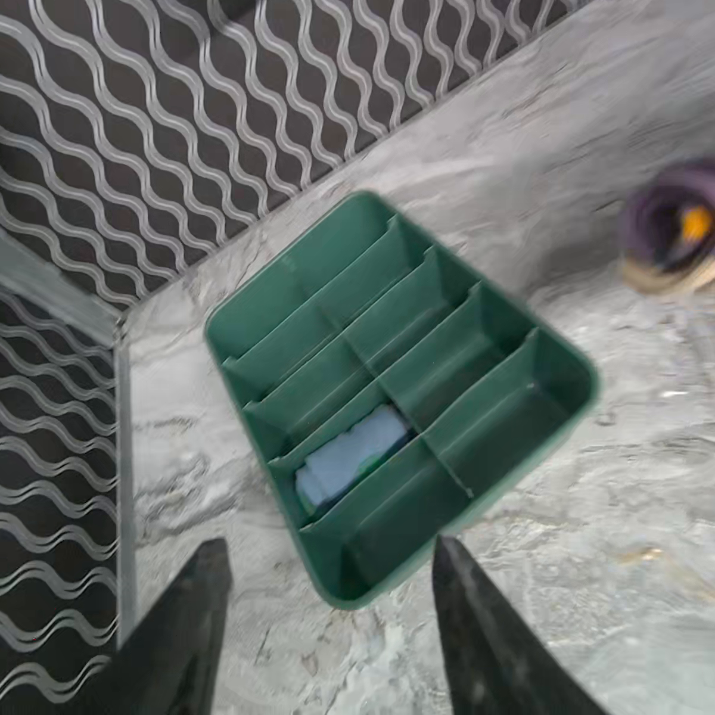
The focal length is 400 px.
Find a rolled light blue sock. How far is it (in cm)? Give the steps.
Location: (350, 454)
Endpoints: (333, 439), (364, 475)
Size in pixels = sqrt((364 - 333)^2 + (475 - 439)^2) = 48 px
Actual size ≈ 3.8 cm
Depth = focal length * actual size / size in pixels = 400 * 3.8 / 48 = 31.7 cm
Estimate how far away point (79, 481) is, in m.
0.499
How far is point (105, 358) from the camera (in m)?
0.660
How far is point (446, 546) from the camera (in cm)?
8.9
